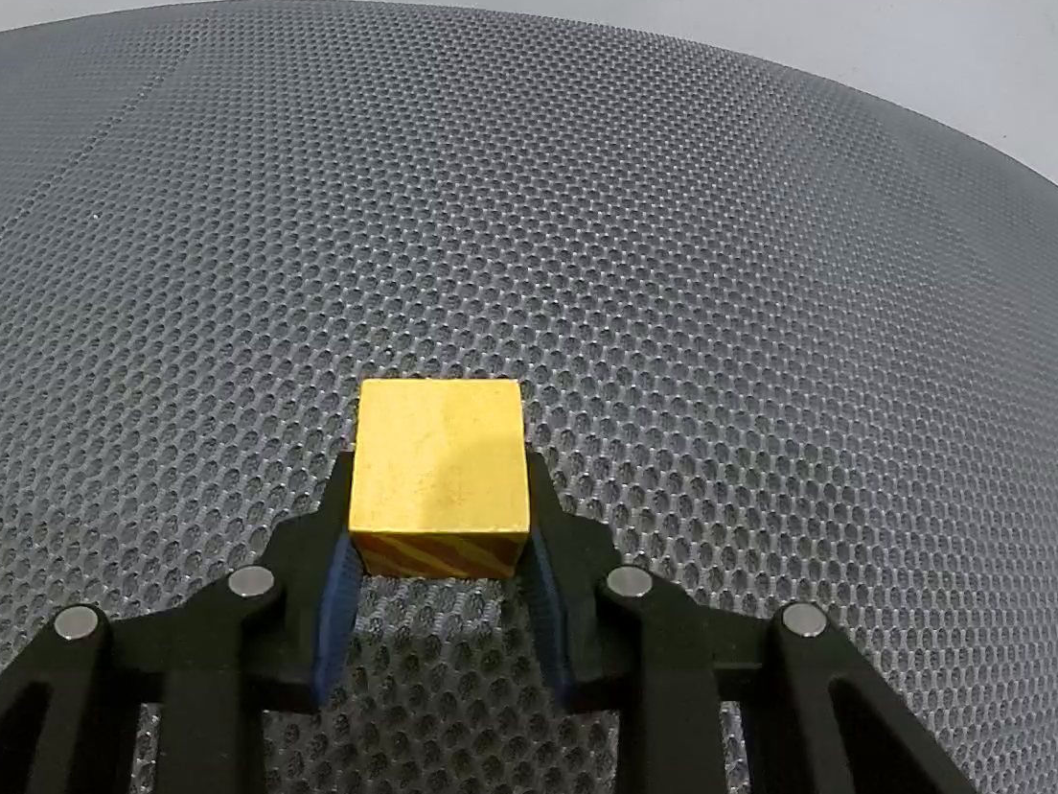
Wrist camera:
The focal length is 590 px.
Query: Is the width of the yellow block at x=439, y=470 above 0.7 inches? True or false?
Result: true
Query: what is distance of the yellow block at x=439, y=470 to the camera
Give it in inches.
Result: about 4.0 inches
